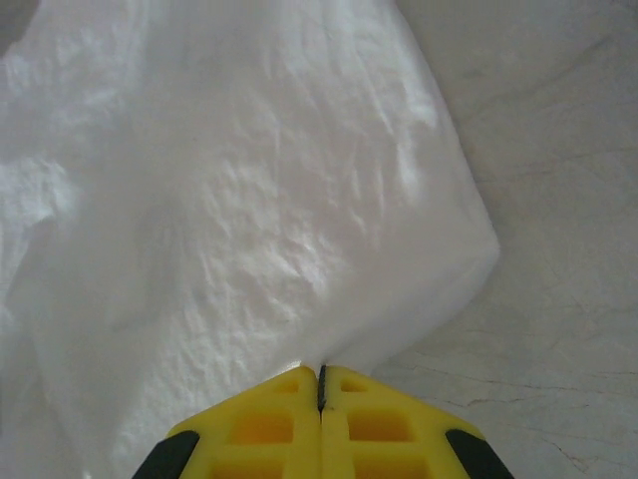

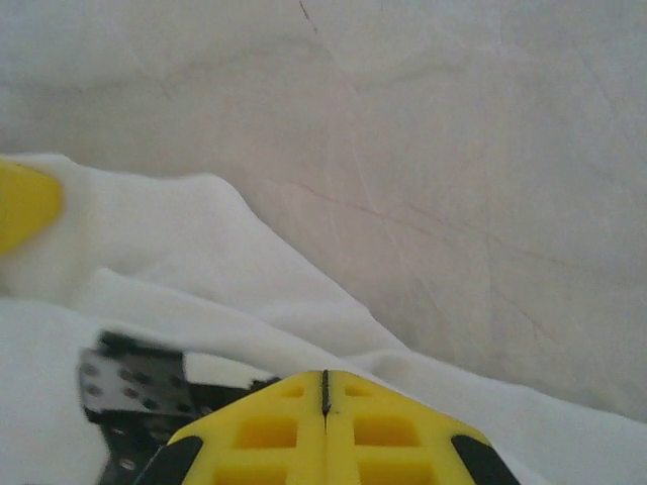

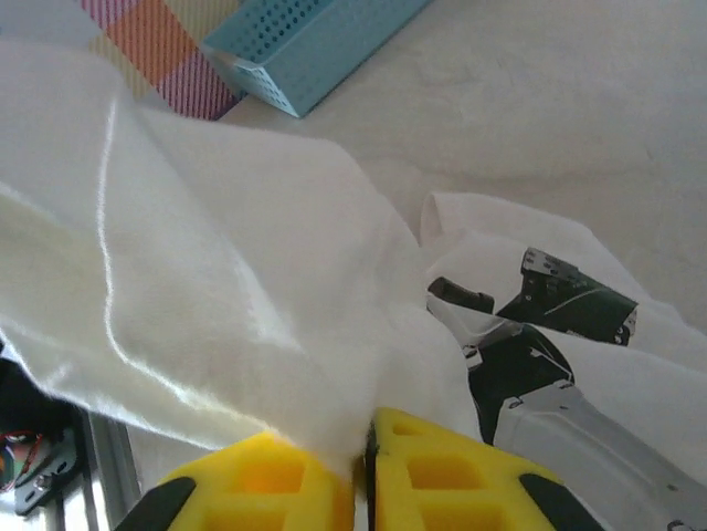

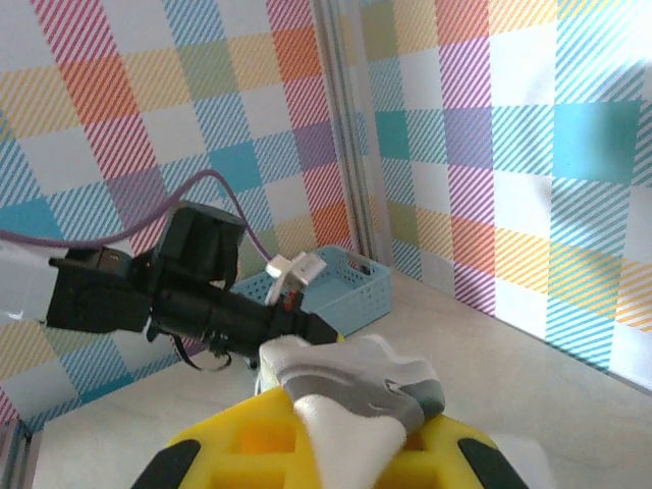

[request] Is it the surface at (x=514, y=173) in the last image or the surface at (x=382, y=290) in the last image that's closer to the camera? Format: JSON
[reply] {"result": "surface at (x=514, y=173) in the last image"}
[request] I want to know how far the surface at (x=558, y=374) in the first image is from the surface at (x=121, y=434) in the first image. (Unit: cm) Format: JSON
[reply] {"result_cm": 31.7}
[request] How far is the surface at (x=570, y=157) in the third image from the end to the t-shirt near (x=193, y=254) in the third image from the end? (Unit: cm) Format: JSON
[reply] {"result_cm": 13.5}
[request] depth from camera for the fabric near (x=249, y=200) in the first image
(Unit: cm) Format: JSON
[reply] {"result_cm": 30.7}
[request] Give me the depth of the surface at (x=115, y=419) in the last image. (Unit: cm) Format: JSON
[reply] {"result_cm": 61.6}
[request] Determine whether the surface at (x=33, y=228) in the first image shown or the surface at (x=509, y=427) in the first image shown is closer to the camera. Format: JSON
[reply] {"result": "surface at (x=509, y=427) in the first image shown"}
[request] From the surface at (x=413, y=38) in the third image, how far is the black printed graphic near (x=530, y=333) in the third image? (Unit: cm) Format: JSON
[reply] {"result_cm": 45.6}
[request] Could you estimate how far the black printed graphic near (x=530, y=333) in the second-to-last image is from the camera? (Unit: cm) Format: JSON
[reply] {"result_cm": 18.9}
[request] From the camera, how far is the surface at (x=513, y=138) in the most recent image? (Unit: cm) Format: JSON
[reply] {"result_cm": 52.4}
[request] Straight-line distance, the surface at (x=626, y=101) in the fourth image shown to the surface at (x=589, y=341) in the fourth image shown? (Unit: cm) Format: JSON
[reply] {"result_cm": 30.6}
